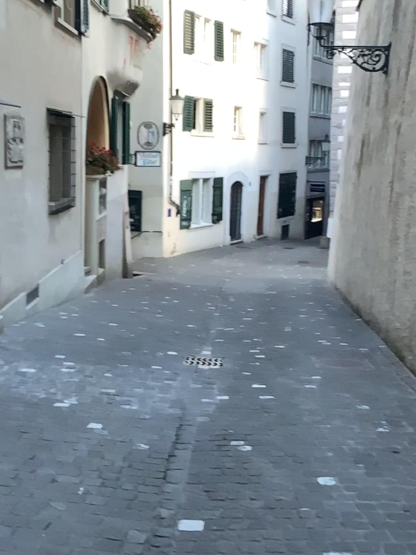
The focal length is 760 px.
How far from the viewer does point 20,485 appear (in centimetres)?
347

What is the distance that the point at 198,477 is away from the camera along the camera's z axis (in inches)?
146

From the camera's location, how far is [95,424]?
4516mm

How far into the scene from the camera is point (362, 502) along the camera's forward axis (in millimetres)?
3414

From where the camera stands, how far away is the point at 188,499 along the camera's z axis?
3.44 metres

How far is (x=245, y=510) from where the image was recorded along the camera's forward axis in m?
3.33

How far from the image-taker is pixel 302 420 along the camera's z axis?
4701 mm
